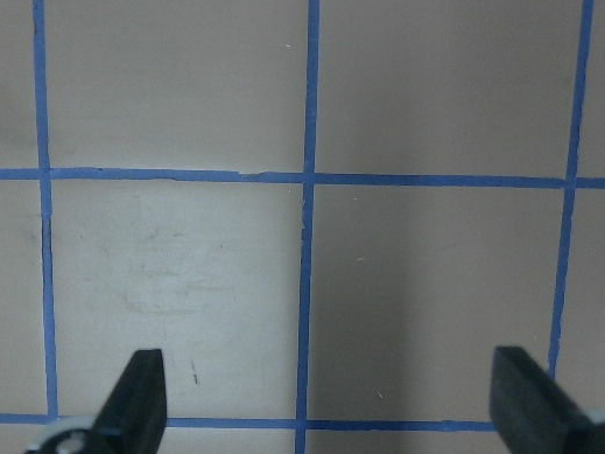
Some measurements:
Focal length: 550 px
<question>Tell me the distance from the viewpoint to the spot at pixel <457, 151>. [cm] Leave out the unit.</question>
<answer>50.1</answer>
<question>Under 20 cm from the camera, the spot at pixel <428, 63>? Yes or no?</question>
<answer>no</answer>
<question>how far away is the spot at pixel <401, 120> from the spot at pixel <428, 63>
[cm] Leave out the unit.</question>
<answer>5.5</answer>
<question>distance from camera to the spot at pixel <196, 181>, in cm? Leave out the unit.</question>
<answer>49.8</answer>
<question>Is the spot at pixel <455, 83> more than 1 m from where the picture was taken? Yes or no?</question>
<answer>no</answer>
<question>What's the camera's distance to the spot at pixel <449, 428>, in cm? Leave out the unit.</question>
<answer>53.9</answer>
